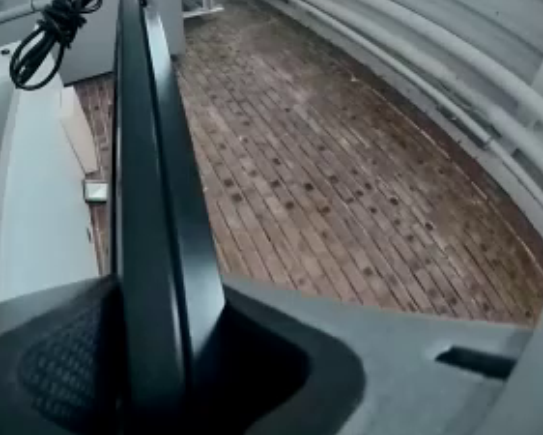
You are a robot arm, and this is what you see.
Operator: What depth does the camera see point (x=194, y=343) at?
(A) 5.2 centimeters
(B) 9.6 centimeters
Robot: (B) 9.6 centimeters
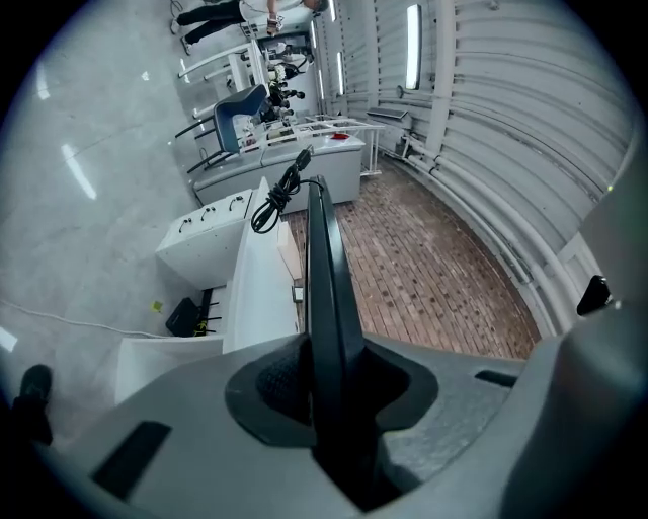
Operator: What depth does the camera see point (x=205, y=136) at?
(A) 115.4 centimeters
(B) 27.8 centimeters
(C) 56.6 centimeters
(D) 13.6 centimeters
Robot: (A) 115.4 centimeters
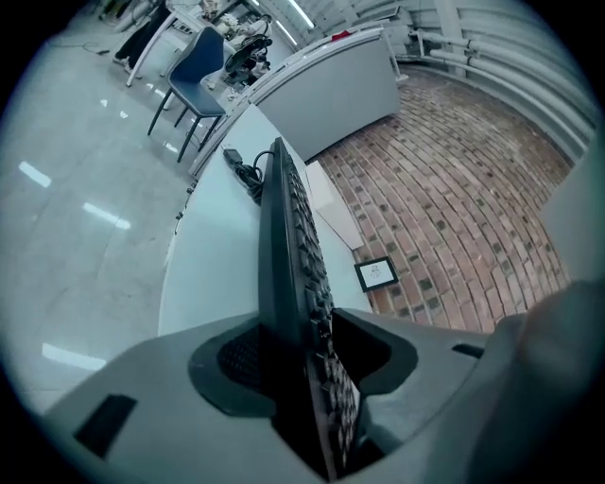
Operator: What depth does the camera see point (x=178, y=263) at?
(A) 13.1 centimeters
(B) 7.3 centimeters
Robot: (B) 7.3 centimeters
